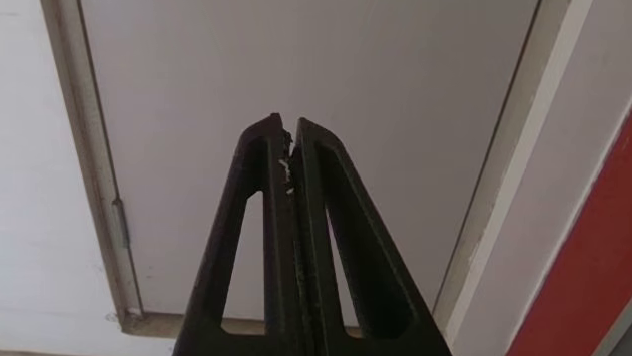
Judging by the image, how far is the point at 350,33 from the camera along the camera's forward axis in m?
0.748

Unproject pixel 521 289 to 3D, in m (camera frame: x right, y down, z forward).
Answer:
(0.294, 0.161, 1.005)

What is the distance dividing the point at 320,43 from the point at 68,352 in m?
0.774

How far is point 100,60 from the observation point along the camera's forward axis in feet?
2.521

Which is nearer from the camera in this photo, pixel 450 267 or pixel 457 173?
pixel 457 173

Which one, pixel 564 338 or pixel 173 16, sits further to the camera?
pixel 564 338

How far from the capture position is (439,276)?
105.1 centimetres

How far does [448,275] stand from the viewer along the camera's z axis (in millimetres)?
1044

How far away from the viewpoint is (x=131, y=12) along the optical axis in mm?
724

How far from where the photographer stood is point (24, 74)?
29.26 inches

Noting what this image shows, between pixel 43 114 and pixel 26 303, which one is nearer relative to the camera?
pixel 43 114

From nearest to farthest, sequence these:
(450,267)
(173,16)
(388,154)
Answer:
(173,16) < (388,154) < (450,267)

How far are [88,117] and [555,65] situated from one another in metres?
0.565

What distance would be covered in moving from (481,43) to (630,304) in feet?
1.067

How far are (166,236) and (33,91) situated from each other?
0.321 meters

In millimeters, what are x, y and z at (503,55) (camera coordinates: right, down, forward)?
(209, -140, 774)

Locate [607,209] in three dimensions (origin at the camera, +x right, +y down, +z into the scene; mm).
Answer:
(337, 36, 818)

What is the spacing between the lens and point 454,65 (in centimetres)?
78.0

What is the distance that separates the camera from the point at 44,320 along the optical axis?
1095 millimetres

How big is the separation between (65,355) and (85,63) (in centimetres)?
64.5

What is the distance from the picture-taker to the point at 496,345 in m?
1.109

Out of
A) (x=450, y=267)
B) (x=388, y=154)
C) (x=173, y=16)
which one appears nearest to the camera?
(x=173, y=16)

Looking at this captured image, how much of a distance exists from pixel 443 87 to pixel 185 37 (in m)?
0.310
